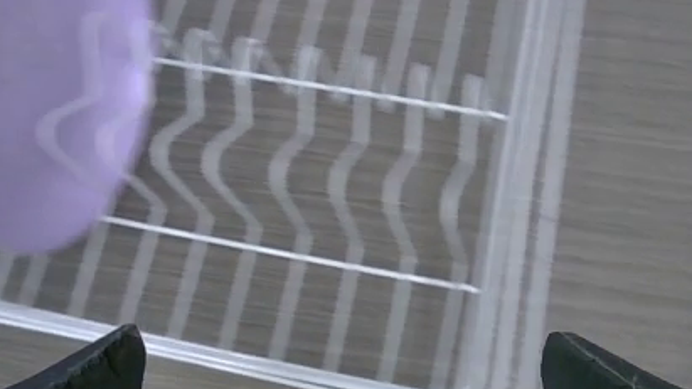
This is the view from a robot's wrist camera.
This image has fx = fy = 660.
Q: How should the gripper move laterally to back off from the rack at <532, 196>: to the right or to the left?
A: left
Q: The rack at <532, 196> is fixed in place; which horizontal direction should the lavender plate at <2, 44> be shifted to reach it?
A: right
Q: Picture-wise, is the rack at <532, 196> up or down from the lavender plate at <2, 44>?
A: down
